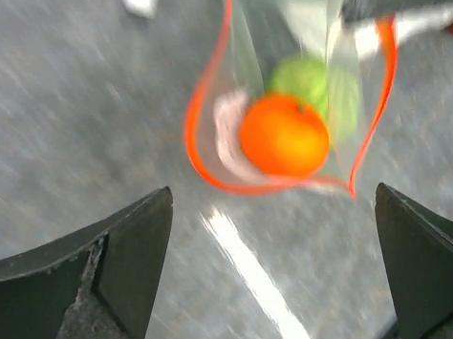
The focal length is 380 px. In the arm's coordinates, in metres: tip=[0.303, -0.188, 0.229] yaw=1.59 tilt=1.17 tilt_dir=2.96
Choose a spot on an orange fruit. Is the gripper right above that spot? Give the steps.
Orange fruit: at (284, 136)
Where the gripper would land: (174, 222)
Gap right in the image ≈ 0.063 m
Gap up in the image ≈ 0.064 m
Image right, in the arm's axes = (cos(yaw), sin(yaw)) = (cos(1.59), sin(1.59)) = (-0.019, 1.000)
Image up, in the arm's axes = (-sin(yaw), cos(yaw)) = (-1.000, -0.019)
Move = gap right × image right + gap up × image up = 0.063 × (-0.019, 1.000) + 0.064 × (-1.000, -0.019) = (-0.065, 0.062) m
Goal = tip + move = (0.303, -0.188) + (-0.065, 0.062) = (0.238, -0.126) m
Length of the move = √((-0.065)² + 0.062²) = 0.090 m
Lined up (within 0.02 m)? 0.090 ≥ 0.02, so no
